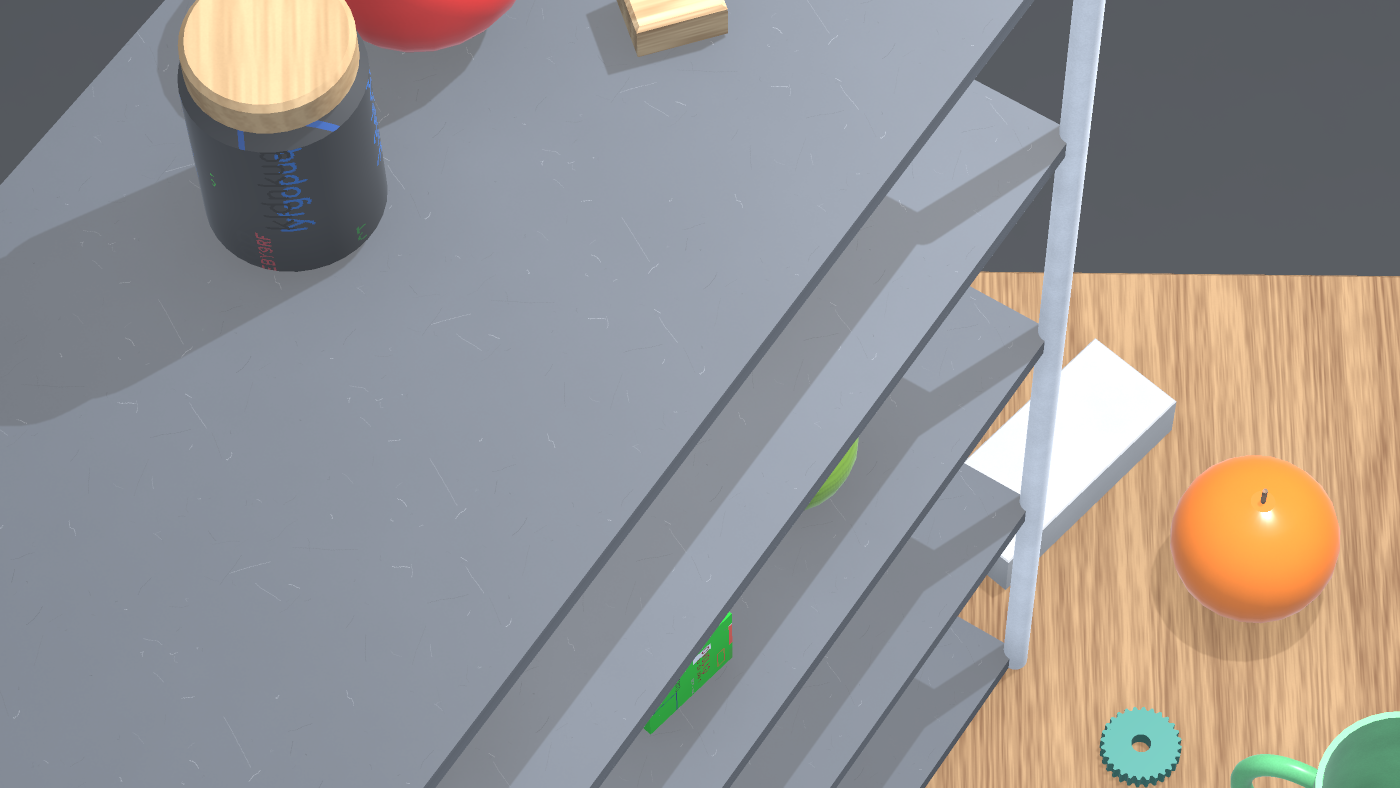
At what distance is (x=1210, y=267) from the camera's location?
2924mm

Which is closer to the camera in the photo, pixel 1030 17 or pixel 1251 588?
pixel 1251 588

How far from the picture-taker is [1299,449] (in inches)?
77.58

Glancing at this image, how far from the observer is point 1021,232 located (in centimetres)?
294.2

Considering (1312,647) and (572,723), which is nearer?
(572,723)

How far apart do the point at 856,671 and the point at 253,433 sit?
497 mm

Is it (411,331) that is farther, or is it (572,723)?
(572,723)

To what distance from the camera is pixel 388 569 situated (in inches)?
50.33

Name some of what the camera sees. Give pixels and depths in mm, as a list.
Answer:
- gear (1134, 760): 1879 mm

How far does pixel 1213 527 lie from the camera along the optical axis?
187.4cm

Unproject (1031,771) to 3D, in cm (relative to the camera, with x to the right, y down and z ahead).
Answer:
(15.4, 17.6, 188.6)

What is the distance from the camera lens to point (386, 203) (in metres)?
1.35

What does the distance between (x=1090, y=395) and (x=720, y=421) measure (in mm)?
516

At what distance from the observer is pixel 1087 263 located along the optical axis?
2927 mm

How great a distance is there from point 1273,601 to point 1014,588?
127 millimetres

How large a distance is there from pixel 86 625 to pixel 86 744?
41 mm

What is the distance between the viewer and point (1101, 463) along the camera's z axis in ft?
6.35

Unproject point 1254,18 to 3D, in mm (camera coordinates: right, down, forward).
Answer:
(415, -281, 3034)
